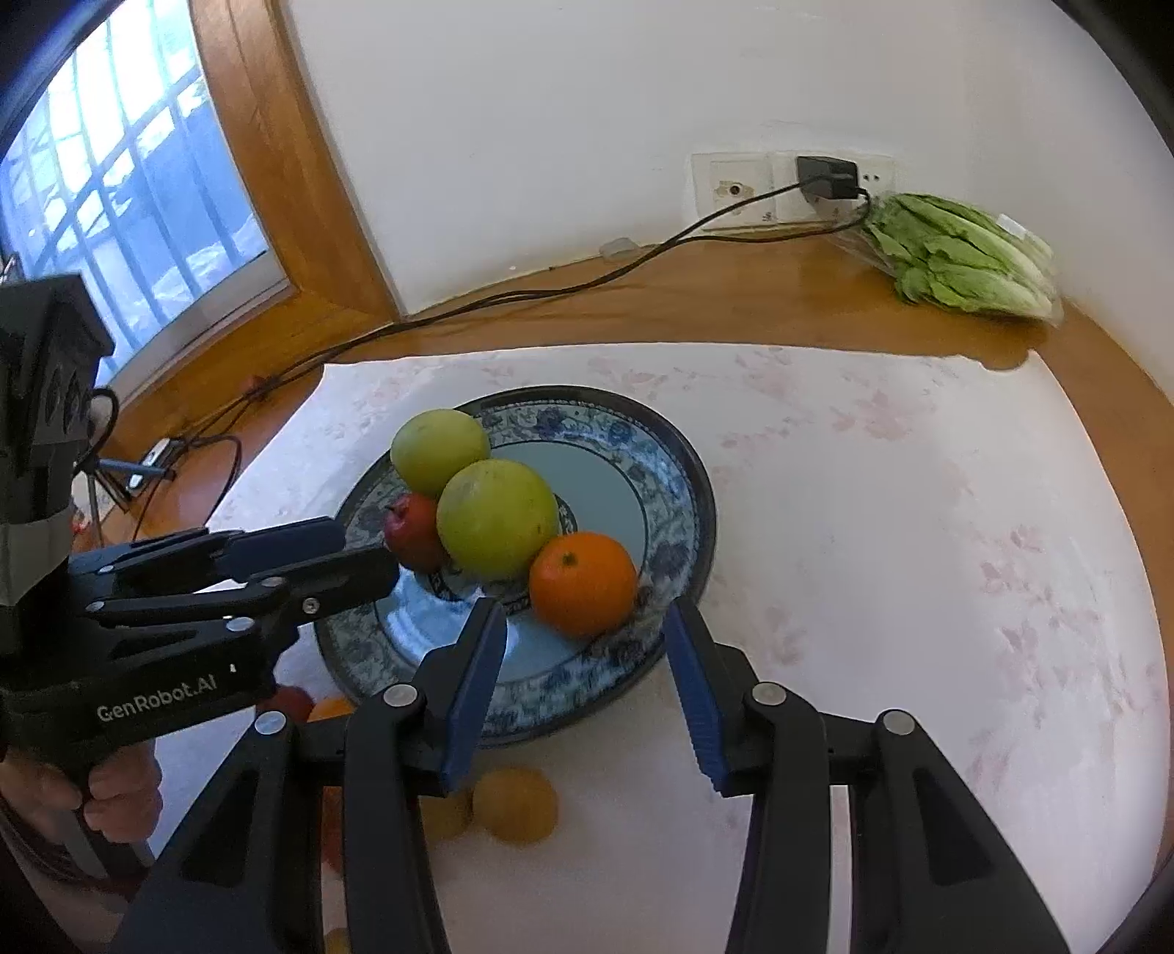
Operator: With view-space z negative in front of the camera, would the wall socket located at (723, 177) or the brown round fruit located at (515, 803) have a z of smaller magnitude? Answer the wall socket or the brown round fruit located at (515, 803).
Robot: the brown round fruit
Operator: If columns are counted from the image's right edge, is the brown round fruit located at (515, 803)'s column number minus the wall socket's negative or positive?
Robot: positive
Operator: Reading the picture like a line of English text, which of the red fruit located at (409, 525) or the wall socket would you reach last?
Robot: the wall socket
Operator: When the red fruit located at (409, 525) is dragged toward the photo's centre, which side of it leads, left or right?
Robot: right
